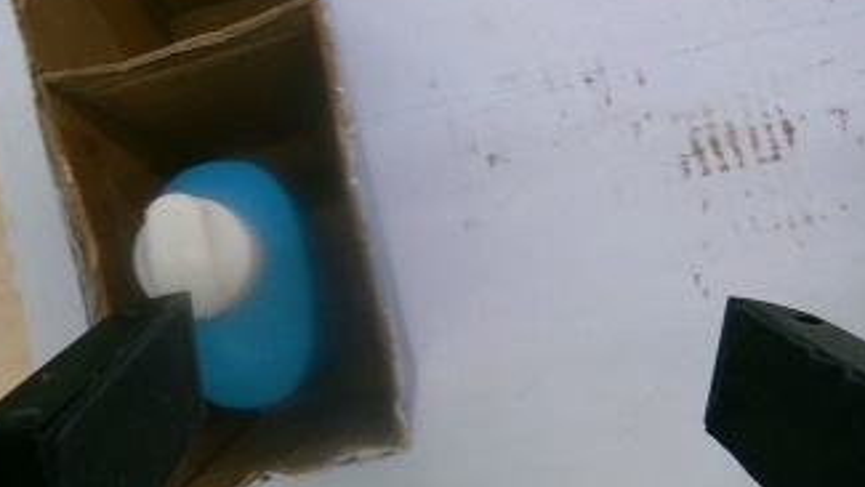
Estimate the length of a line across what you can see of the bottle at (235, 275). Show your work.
True span ~ 8.0 cm
Edge pixels: (178, 174), (298, 385)
Span in pixels = sqrt((298 - 178)**2 + (385 - 174)**2) = 243 px
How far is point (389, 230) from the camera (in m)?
0.352
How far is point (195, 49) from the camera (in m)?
0.195
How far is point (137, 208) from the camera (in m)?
0.236
